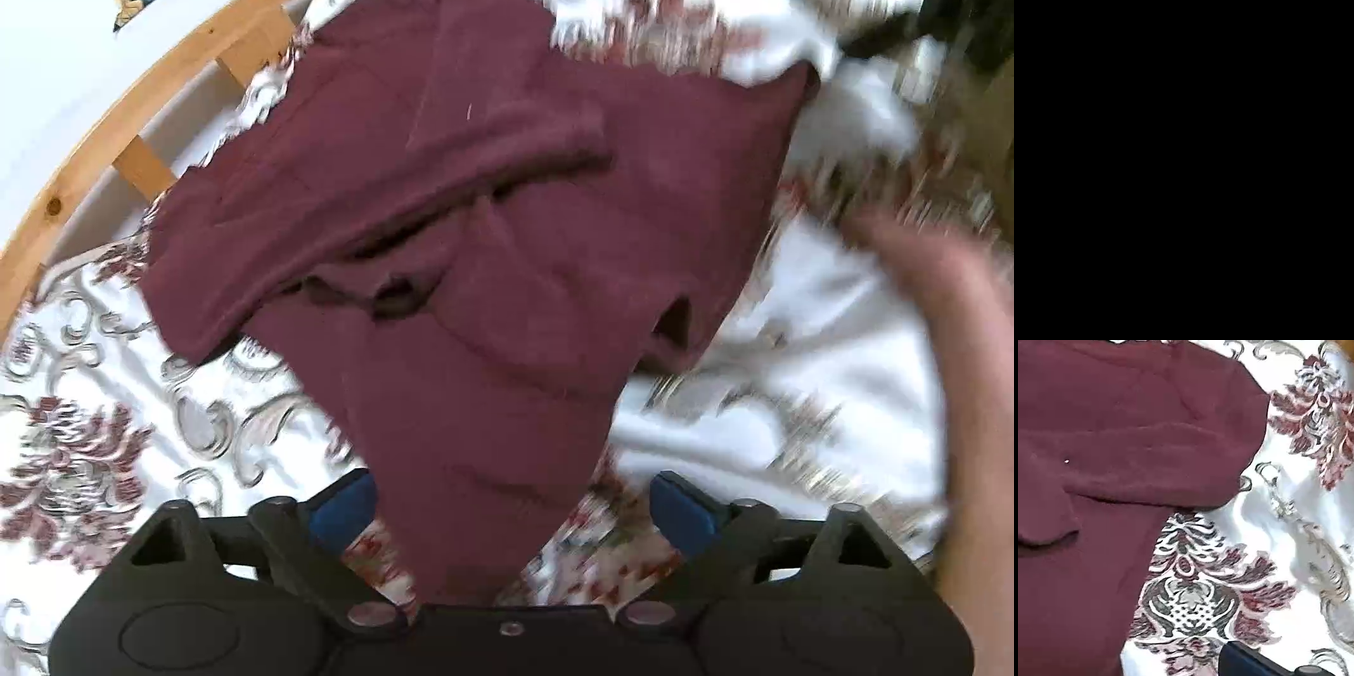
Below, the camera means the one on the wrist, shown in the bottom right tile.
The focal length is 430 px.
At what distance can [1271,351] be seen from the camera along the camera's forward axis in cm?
56.6

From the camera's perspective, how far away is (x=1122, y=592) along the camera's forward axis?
29.2 cm

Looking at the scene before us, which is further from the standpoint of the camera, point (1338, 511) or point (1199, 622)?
point (1338, 511)

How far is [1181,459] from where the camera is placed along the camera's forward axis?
42.2 centimetres

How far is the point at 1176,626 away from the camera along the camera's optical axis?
0.982 feet

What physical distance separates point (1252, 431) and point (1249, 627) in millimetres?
230

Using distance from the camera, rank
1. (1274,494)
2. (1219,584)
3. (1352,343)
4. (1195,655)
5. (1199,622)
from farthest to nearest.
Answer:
(1352,343) → (1274,494) → (1219,584) → (1199,622) → (1195,655)

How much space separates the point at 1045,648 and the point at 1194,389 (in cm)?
35.9

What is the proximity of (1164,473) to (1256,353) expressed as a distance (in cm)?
27.6

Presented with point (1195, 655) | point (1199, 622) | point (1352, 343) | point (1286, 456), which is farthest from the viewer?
point (1352, 343)

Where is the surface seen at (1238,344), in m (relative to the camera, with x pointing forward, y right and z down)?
(0.584, 0.085, -0.235)

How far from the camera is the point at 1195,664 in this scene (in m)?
0.267

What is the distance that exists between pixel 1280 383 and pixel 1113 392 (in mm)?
216

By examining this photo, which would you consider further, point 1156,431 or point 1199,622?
point 1156,431

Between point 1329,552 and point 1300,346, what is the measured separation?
308 mm

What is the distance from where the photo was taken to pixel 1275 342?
57.5 centimetres

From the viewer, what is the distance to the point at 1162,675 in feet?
0.833

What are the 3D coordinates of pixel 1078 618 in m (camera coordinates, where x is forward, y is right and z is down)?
(0.259, -0.068, 0.071)

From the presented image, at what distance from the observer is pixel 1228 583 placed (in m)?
0.338

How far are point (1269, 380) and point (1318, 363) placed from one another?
0.087 meters

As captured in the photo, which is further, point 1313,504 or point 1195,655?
point 1313,504

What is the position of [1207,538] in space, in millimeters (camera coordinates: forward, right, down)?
(382, 20, 27)

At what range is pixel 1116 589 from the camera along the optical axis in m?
0.292
